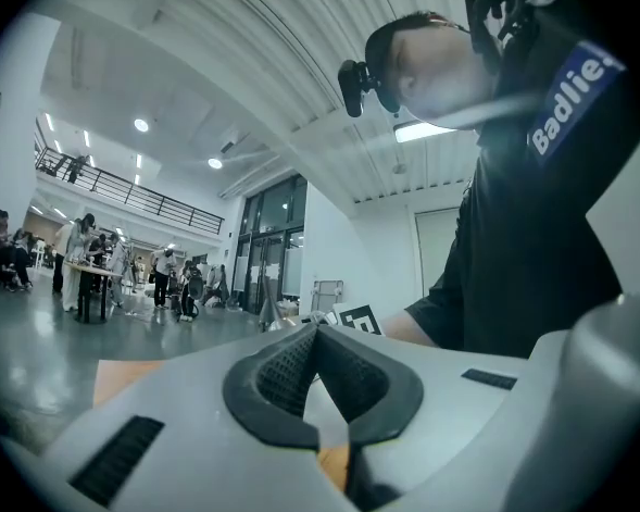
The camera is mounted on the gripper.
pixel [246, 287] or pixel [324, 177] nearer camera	pixel [324, 177]
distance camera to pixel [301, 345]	0.09 m
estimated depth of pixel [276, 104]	1.21 m
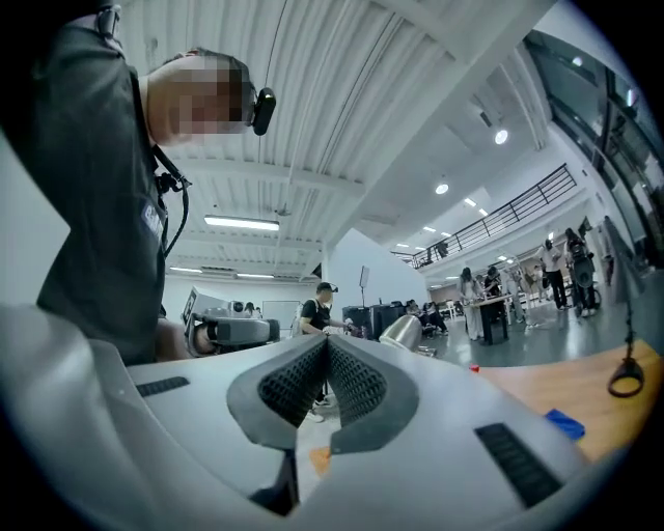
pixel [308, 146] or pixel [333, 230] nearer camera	pixel [308, 146]
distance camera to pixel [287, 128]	1.20 m
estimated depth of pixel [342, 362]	0.08 m
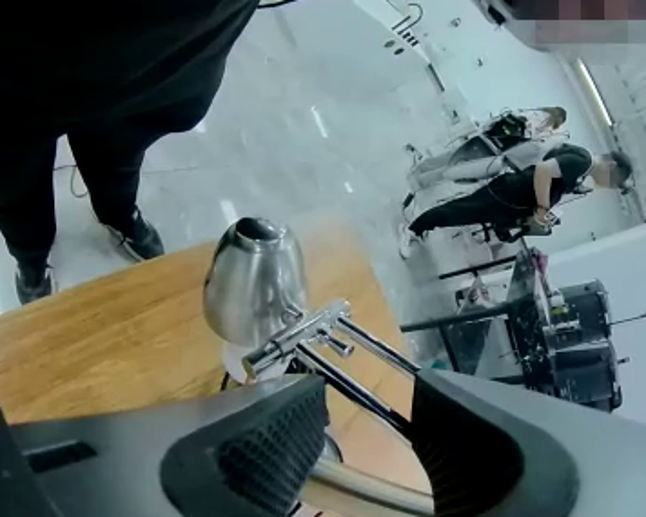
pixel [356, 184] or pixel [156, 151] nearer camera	pixel [156, 151]
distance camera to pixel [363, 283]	0.41 m
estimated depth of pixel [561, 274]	2.07 m
